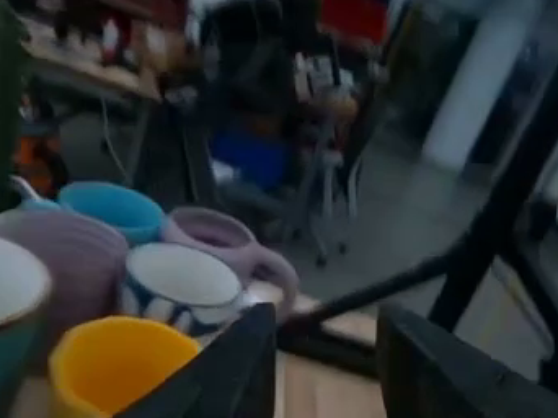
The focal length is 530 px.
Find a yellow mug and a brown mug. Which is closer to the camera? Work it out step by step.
Yellow mug: pixel (116, 356), depth ≈ 32.4 cm
Brown mug: pixel (204, 229), depth ≈ 47.6 cm
Comparison: 32.4 < 47.6
Closer to the camera: yellow mug
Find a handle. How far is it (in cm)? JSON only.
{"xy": [279, 268], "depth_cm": 47.9}
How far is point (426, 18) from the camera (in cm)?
471.8
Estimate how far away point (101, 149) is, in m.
3.494
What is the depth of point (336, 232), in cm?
370.9
